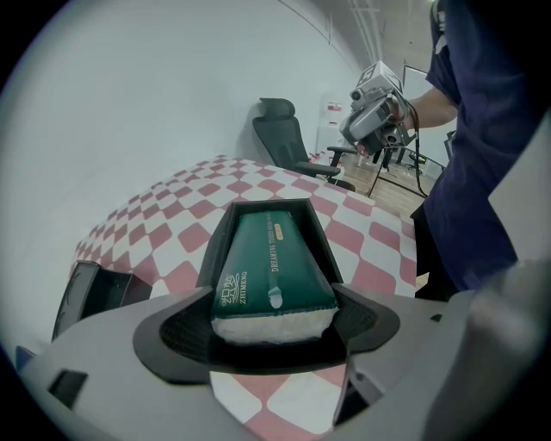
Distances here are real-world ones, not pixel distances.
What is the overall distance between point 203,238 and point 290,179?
0.341m

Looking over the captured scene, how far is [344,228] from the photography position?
276 millimetres

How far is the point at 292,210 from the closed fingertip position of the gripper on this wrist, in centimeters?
11.8

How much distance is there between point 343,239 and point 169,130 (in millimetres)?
860

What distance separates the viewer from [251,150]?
0.939 metres

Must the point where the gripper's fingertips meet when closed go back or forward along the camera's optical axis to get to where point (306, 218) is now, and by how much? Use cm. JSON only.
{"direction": "forward", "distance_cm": 8.4}

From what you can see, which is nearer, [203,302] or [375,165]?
[203,302]

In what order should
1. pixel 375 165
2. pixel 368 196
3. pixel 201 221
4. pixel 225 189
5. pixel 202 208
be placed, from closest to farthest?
pixel 201 221 → pixel 202 208 → pixel 225 189 → pixel 368 196 → pixel 375 165

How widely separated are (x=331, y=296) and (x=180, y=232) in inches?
13.64

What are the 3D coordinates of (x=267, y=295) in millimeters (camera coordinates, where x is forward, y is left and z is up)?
(83, 5, -52)

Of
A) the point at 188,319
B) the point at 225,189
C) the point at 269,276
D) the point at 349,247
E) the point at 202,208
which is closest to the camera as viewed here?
the point at 188,319

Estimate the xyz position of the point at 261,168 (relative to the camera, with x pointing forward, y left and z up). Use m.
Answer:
(0.539, 0.060, 0.228)

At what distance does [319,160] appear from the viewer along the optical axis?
140.4 centimetres

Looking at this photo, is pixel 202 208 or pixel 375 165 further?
pixel 375 165

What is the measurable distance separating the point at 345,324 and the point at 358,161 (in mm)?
3392

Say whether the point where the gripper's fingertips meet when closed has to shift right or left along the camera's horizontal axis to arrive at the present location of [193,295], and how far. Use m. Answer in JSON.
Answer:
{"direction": "left", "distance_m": 0.067}

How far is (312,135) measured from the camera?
1546 millimetres

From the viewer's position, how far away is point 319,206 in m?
0.337

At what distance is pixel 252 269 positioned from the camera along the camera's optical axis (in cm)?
10.1

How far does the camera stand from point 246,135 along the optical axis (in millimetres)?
836

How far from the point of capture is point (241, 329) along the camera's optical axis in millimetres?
71

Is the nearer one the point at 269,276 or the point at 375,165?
the point at 269,276

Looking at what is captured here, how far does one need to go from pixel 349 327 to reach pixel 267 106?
1.088m

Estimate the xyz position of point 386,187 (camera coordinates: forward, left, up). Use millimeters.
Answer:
(1830, -1945, 589)

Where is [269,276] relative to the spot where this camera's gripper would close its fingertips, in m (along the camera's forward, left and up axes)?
(-0.014, 0.012, 0.010)

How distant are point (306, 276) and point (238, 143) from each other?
979 mm

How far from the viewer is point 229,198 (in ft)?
1.242
